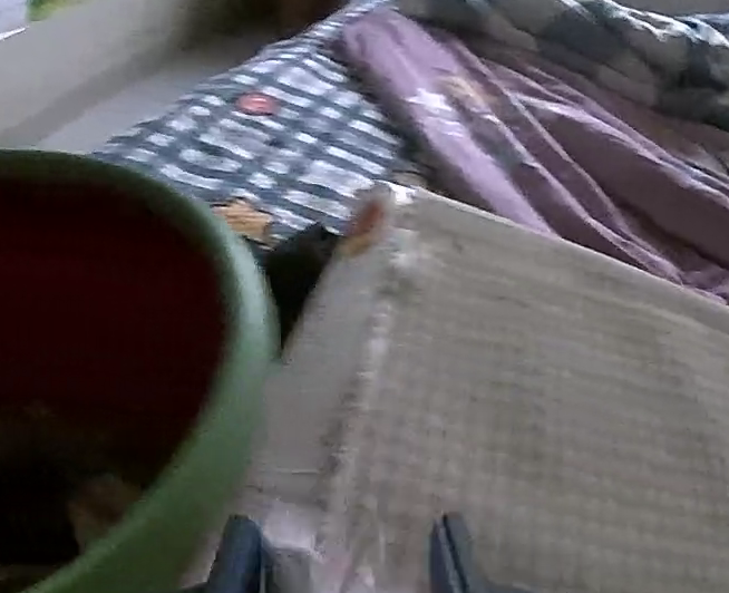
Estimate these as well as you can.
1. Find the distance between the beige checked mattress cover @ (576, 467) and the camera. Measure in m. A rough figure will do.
~0.28 m
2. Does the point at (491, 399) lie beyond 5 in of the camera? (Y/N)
Y
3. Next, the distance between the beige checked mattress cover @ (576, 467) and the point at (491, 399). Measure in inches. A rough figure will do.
~2 in
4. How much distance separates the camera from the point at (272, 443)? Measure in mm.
~262 mm
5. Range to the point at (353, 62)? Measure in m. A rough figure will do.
~1.42 m
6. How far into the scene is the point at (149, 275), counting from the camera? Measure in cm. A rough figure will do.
~28 cm
